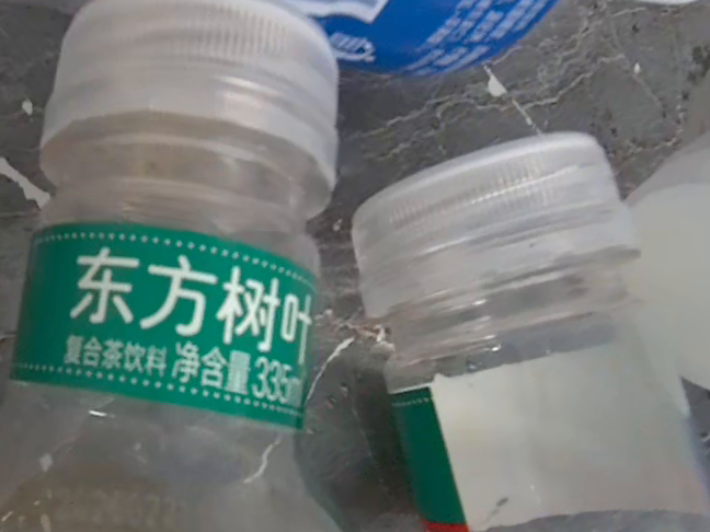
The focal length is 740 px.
- point (168, 285) depth (from camera): 8.1 centimetres
- nearer the camera, point (66, 421) or point (347, 457): point (66, 421)
- point (695, 50) distance from lens: 19.9 centimetres
- Euclidean distance point (347, 457) to point (391, 29): 7.1 centimetres
- camera range gap point (391, 29) over point (144, 247): 3.2 centimetres
- Euclidean distance point (144, 247) to point (66, 421): 2.0 centimetres
- distance from camera to point (505, 36): 12.2 centimetres
